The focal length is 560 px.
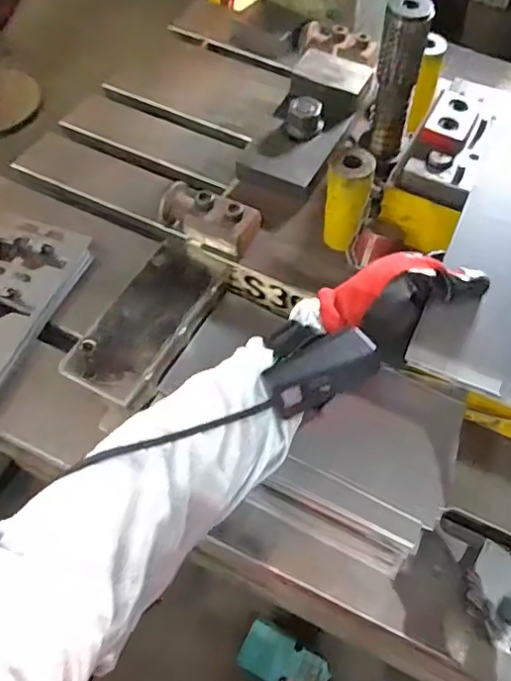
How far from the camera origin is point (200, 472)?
1.102 feet

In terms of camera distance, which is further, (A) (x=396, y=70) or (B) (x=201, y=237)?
(B) (x=201, y=237)

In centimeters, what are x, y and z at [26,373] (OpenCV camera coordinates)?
(-24.5, 3.6, 65.6)

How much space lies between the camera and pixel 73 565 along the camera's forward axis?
1.009 ft

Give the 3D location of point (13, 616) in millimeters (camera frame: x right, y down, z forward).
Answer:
(-113, 133, 286)

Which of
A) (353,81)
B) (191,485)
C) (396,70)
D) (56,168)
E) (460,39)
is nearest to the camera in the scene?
(191,485)

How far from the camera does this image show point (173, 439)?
33.7cm

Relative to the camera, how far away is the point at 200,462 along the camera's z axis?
1.101ft

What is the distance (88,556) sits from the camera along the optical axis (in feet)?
1.02

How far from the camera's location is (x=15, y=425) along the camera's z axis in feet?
2.12

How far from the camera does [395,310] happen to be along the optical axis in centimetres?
36.6

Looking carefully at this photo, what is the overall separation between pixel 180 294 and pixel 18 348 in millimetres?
215

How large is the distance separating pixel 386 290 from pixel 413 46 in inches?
9.51

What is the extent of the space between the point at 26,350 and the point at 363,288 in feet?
1.40

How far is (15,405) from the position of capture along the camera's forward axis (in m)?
0.65

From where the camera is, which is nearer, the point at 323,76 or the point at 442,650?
the point at 442,650

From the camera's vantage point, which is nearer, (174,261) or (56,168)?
(174,261)

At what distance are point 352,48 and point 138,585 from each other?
62.8cm

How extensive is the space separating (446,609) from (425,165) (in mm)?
403

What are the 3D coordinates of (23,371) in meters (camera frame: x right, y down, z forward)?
(-0.246, 0.034, 0.653)

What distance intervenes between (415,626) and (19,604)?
35.6 cm

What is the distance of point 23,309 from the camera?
26.16 inches

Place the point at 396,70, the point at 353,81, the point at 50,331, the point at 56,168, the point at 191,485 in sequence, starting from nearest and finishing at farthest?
the point at 191,485 → the point at 396,70 → the point at 353,81 → the point at 50,331 → the point at 56,168
